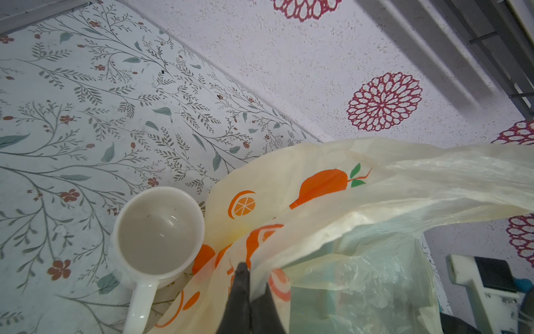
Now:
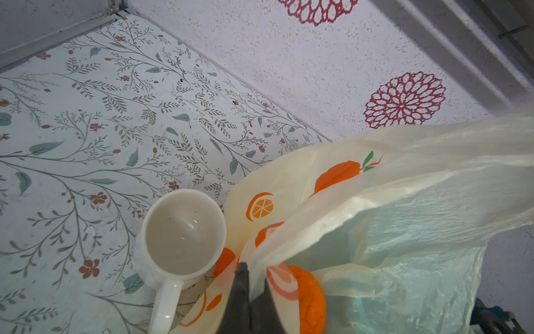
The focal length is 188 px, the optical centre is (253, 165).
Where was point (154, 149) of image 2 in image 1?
[132, 144]
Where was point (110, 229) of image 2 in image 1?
[82, 228]
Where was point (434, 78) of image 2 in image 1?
[412, 79]
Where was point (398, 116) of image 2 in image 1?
[378, 114]
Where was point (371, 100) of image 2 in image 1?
[354, 98]
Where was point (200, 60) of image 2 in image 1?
[183, 51]
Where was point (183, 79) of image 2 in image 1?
[164, 71]
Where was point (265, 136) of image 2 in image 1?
[250, 132]
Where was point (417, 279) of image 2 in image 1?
[388, 271]
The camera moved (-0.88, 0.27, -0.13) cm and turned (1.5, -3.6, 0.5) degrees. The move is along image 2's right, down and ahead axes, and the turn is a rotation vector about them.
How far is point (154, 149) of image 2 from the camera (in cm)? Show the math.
Match in image 1: (132, 144)
Lens distortion: small
Corrected for the turn = (132, 144) rotated by (-1.5, 3.6, -0.5) degrees = (148, 151)
Disparity in x = 148 - 154 = -6 px, too small to triangulate
Depth by eye ≈ 29.9 cm
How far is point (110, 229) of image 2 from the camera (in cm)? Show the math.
Match in image 1: (82, 228)
Lens distortion: small
Corrected for the turn = (82, 228) rotated by (-1.5, 3.6, -0.5) degrees = (102, 231)
Disparity in x = 102 - 110 = -8 px, too small to triangulate
Depth by eye ≈ 22.6 cm
